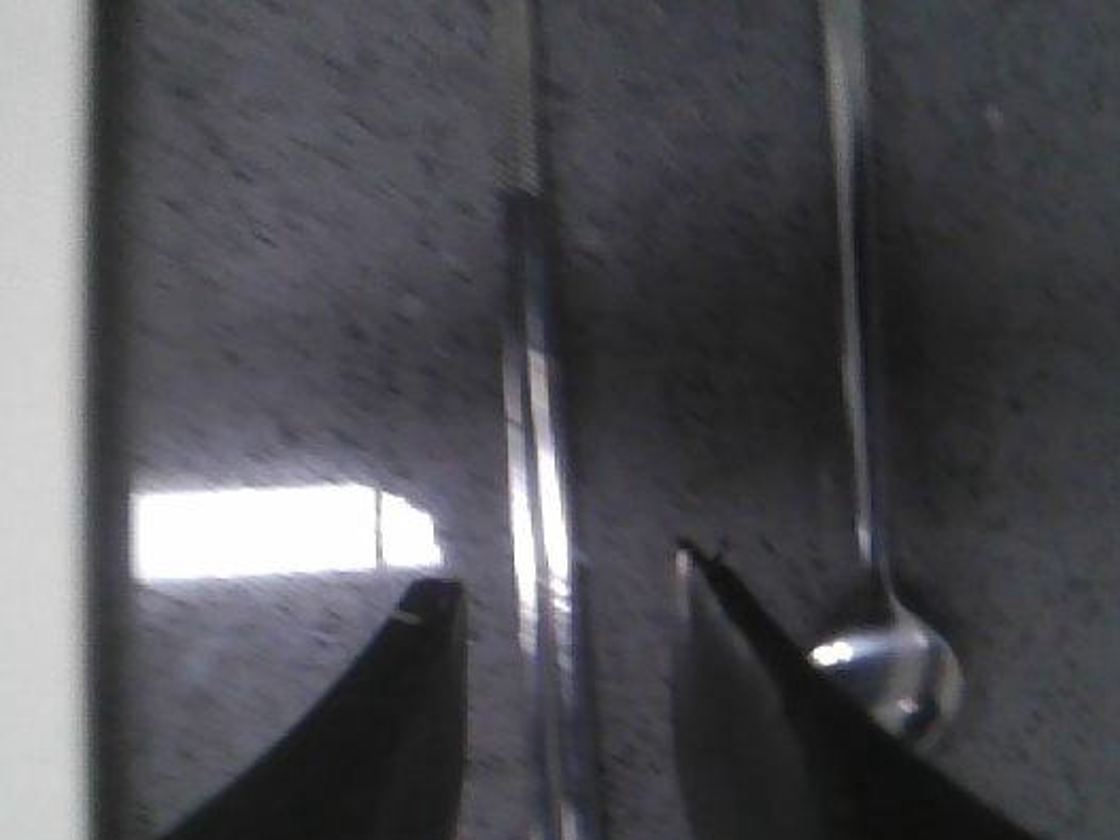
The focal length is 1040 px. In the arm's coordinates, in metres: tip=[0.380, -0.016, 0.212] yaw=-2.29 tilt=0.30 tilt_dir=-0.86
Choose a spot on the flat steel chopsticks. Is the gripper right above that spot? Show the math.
Flat steel chopsticks: pixel (536, 522)
Spot straight below the gripper: (556, 493)
Error right in the picture ≈ -0.004 m
Error up in the picture ≈ -0.006 m
Picture right, in the arm's axes = (cos(yaw), sin(yaw)) = (cos(-2.29), sin(-2.29)) = (-0.659, -0.752)
Picture up, in the arm's axes = (-sin(yaw), cos(yaw)) = (0.752, -0.659)
Move = error right · picture right + error up · picture up = -0.004 · (-0.659, -0.752) + (-0.006) · (0.752, -0.659) = (-0.002, 0.007) m
Target = tip + move = (0.380, -0.016) + (-0.002, 0.007) = (0.378, -0.009) m
Distance to move = √((-0.002)² + 0.007²) = 0.007 m
Lined up (within 0.02 m)? 0.007 < 0.02, so yes
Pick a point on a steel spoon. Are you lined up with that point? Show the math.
Steel spoon: pixel (863, 371)
Spot straight below the gripper: (556, 493)
Error right in the picture ≈ 0.064 m
Error up in the picture ≈ 0.023 m
Picture right, in the arm's axes = (cos(yaw), sin(yaw)) = (cos(-2.29), sin(-2.29)) = (-0.659, -0.752)
Picture up, in the arm's axes = (-sin(yaw), cos(yaw)) = (0.752, -0.659)
Move = error right · picture right + error up · picture up = 0.064 · (-0.659, -0.752) + 0.023 · (0.752, -0.659) = (-0.025, -0.063) m
Target = tip + move = (0.380, -0.016) + (-0.025, -0.063) = (0.355, -0.079) m
Distance to move = √((-0.025)² + (-0.063)²) = 0.068 m
Lined up (within 0.02 m)? 0.068 ≥ 0.02, so no
